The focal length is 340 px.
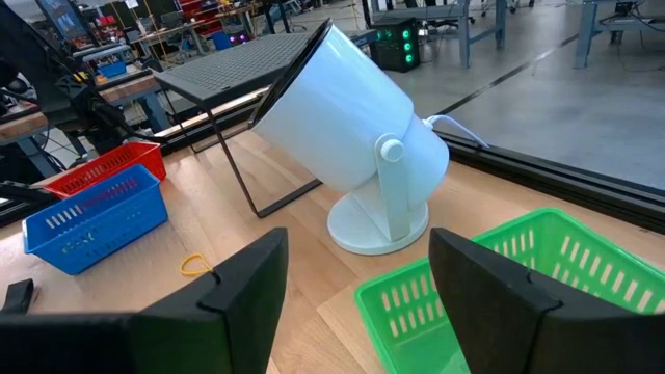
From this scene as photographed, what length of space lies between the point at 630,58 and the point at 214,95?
3.082 metres

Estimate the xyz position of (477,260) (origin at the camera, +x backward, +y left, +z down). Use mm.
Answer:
(-81, -35, 18)

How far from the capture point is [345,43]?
24.3cm

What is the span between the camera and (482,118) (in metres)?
2.132

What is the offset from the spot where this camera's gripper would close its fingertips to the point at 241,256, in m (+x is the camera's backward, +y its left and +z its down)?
(0.027, 0.033, -0.001)

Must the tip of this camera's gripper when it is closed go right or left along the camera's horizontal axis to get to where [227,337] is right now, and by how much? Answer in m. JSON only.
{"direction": "left", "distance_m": 0.029}

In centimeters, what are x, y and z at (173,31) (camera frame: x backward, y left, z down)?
(-371.3, 176.0, -171.0)

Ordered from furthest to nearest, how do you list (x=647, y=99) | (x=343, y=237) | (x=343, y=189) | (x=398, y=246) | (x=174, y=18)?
(x=174, y=18) → (x=647, y=99) → (x=343, y=237) → (x=398, y=246) → (x=343, y=189)

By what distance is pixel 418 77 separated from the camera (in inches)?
119.97

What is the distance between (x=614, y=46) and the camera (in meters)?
2.592

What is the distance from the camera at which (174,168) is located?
60.6 cm

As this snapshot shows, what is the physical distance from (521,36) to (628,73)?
54.35 inches

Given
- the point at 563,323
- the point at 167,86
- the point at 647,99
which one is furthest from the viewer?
the point at 647,99

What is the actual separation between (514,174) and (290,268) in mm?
248

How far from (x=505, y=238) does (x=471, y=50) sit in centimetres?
362.1

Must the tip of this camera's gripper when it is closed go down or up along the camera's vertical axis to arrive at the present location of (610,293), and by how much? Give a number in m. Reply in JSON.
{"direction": "down", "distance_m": 0.047}

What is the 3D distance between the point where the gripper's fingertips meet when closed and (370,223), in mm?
228

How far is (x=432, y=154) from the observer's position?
27.2cm

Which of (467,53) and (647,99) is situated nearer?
(647,99)

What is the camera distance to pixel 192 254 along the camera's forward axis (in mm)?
384

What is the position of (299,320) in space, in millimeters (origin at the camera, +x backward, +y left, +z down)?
(-273, 26, 109)

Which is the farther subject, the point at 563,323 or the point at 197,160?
the point at 197,160

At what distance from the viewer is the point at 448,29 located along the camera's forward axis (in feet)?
11.525

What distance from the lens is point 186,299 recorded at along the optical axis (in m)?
0.061

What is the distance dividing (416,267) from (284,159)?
13.93 inches

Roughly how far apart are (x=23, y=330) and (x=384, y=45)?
356.5cm

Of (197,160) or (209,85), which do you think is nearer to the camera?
(209,85)
